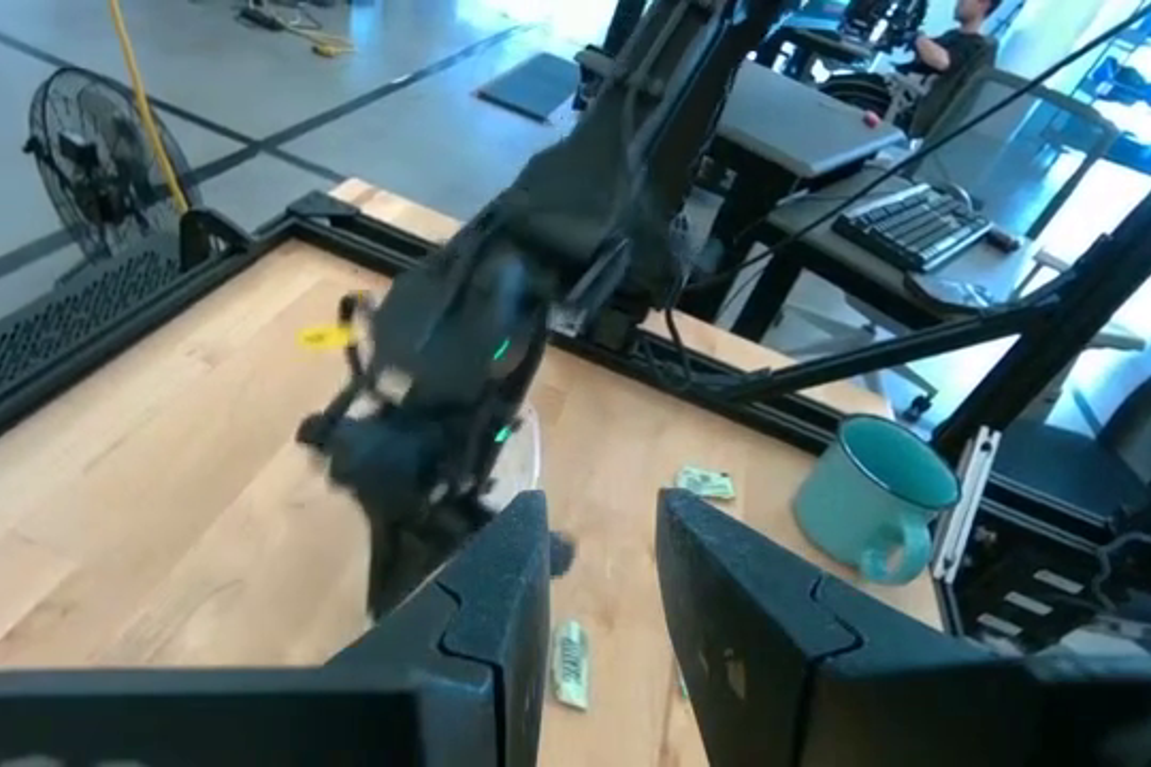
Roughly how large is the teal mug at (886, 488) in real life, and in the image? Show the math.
Real size ≈ 13.1 cm
Edges: (841, 560), (918, 440)
Size in the image = sqrt((918 - 841)^2 + (560 - 440)^2) = 143 px
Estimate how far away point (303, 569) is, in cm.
45.3
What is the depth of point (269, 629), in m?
0.417
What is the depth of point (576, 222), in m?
0.356
